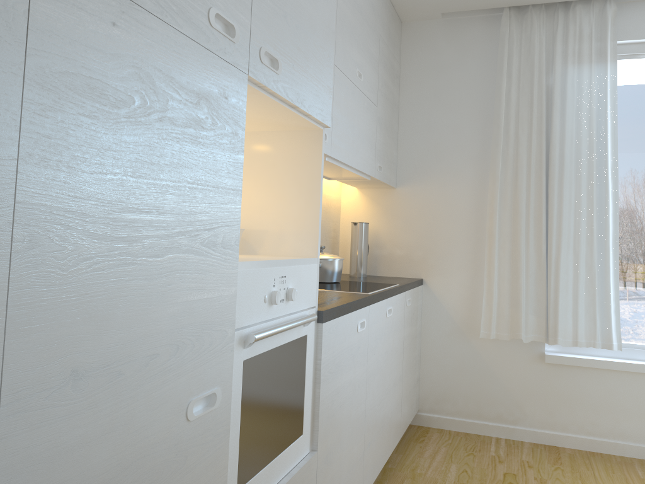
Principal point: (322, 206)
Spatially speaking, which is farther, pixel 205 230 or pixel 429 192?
pixel 429 192

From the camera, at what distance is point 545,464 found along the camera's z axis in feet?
10.0

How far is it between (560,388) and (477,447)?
2.04 feet

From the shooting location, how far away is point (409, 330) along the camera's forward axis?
326 cm

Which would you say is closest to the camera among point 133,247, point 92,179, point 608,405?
point 92,179

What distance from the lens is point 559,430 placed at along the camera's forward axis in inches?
132

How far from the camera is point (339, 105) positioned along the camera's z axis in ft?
8.44

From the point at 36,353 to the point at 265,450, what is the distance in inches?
34.7

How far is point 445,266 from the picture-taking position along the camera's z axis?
3651 millimetres

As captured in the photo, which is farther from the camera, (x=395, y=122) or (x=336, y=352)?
(x=395, y=122)

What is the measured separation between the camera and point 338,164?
2.65 meters

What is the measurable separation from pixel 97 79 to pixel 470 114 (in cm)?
315

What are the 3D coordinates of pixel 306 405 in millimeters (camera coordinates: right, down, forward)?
(-50, 618, 1735)

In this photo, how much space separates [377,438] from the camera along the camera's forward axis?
256 centimetres

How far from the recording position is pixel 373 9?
314cm

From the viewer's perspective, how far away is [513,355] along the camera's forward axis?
11.4 ft

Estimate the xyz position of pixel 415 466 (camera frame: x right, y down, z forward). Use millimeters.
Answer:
(493, 1378, 2959)

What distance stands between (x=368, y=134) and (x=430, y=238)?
978mm

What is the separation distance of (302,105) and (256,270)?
20.0 inches

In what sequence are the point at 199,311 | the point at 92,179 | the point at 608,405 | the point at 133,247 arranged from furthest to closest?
the point at 608,405
the point at 199,311
the point at 133,247
the point at 92,179

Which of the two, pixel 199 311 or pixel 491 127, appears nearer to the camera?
pixel 199 311

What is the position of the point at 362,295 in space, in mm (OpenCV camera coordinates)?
(171, 379, 2390)

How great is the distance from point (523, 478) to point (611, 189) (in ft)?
5.61
